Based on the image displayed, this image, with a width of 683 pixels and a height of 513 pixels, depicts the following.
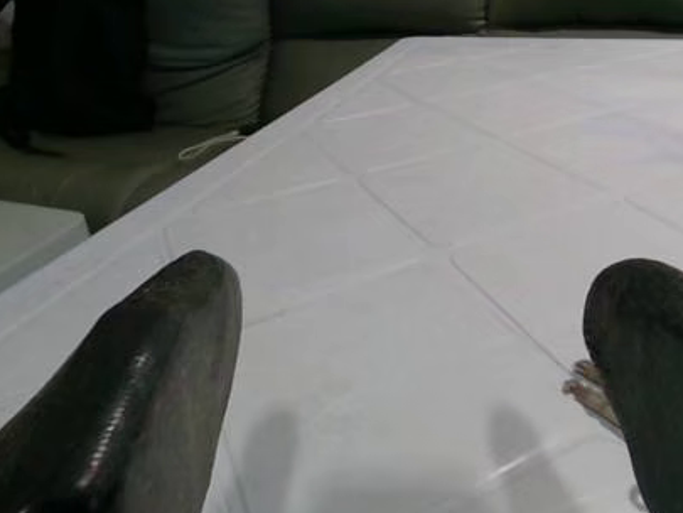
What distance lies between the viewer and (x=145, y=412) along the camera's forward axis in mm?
65

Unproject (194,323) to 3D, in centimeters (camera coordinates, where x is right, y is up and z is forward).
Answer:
(-1.7, -0.8, 8.0)

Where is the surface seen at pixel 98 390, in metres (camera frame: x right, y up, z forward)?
(-0.023, -0.013, 0.065)

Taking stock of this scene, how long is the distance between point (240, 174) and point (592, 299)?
326 millimetres

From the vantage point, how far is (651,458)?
83 millimetres

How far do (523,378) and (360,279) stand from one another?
0.09 metres

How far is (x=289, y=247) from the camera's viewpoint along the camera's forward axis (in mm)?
316

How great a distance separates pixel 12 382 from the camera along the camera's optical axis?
9.12 inches

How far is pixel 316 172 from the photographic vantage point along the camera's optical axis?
1.332ft

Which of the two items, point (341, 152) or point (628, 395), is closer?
point (628, 395)

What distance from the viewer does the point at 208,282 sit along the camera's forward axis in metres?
0.09

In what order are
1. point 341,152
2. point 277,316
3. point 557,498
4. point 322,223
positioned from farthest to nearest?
point 341,152, point 322,223, point 277,316, point 557,498

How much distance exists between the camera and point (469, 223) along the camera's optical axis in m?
0.33

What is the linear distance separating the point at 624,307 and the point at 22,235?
1028 millimetres

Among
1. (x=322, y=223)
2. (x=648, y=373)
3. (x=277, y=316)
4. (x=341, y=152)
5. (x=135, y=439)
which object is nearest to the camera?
(x=135, y=439)

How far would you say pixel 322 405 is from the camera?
0.21 metres

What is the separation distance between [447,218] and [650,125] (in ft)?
0.69

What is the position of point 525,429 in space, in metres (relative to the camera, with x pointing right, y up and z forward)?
(0.054, -0.050, 0.197)

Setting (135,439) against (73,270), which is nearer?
(135,439)

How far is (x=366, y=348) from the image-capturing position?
23.8 cm

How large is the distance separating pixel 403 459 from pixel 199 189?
242mm

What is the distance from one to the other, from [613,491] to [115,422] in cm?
15.2
